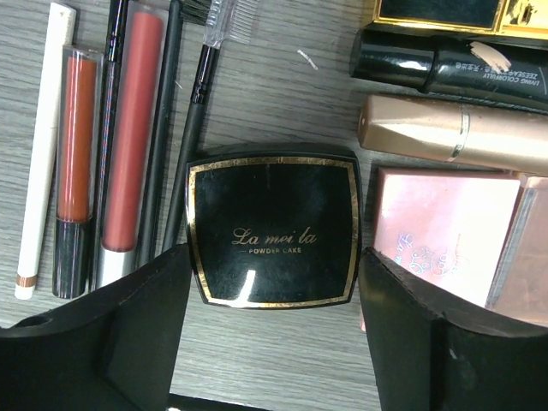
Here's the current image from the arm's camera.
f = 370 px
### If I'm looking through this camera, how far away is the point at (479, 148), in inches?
4.9

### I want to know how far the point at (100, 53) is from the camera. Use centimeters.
13.4

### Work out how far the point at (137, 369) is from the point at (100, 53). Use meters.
0.108

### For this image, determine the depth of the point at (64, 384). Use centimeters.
6.3

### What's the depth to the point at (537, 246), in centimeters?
14.8

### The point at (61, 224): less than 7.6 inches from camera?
Yes.

